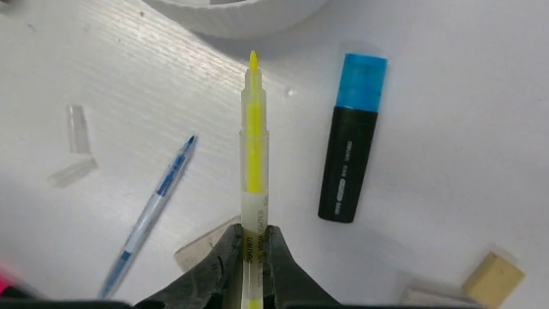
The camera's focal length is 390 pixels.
the blue highlighter physical width (millimetres):
26
line length the blue highlighter at 355,111 to the tan eraser at 491,283 (millimetres):
143
the tan eraser span across (millimetres):
32
object length the blue highlighter (millimetres):
103
distance camera to the blue highlighter (millimetres):
233
